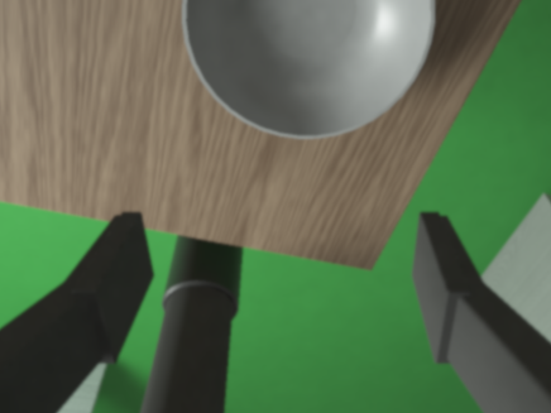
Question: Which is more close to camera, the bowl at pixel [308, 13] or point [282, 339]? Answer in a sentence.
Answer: Between the bowl at pixel [308, 13] and point [282, 339], the one that comes first in depth is the bowl at pixel [308, 13].

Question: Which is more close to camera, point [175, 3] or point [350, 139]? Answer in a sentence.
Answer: Between point [175, 3] and point [350, 139], the one that comes first in depth is point [175, 3].

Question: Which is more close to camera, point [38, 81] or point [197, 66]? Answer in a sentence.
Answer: Between point [38, 81] and point [197, 66], the one that comes first in depth is point [197, 66].

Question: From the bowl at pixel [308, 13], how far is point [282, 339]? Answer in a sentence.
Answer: Taking depth into account, the bowl at pixel [308, 13] and point [282, 339] are 170.9 cm apart.

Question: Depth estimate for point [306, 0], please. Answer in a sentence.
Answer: From the lens, point [306, 0] is about 39.2 cm away.

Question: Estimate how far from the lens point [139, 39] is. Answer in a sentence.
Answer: The estimated depth of point [139, 39] from the camera is 41.9 cm.

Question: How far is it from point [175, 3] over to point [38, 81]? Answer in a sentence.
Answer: In the real scene, point [175, 3] and point [38, 81] are separated by 14.1 cm, point to point.

